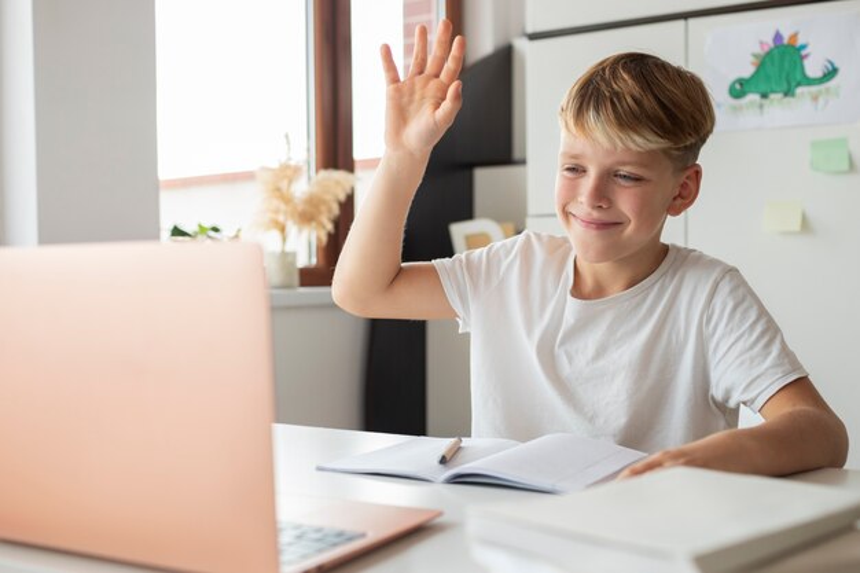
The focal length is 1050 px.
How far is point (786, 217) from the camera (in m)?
2.64
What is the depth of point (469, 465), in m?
1.08
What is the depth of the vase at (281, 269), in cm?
309.6
